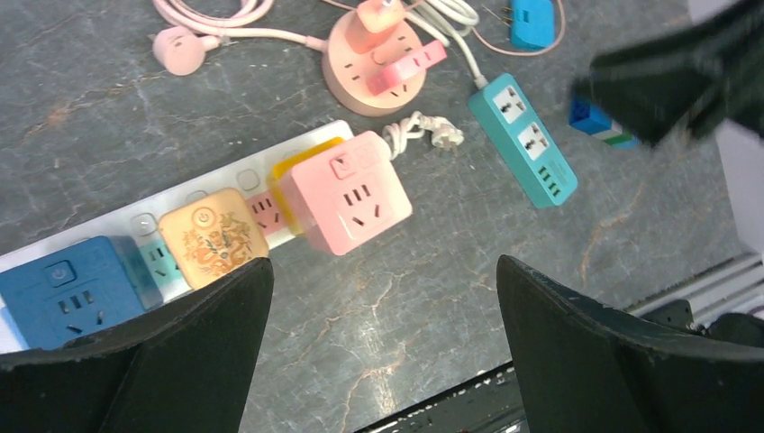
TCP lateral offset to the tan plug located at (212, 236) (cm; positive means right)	-11.4
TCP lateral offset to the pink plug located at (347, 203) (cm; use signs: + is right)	-2.2
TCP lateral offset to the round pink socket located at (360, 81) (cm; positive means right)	-2.2
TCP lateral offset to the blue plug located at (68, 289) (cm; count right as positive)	-18.6
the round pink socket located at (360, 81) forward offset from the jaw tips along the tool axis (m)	0.251
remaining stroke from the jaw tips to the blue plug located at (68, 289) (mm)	32
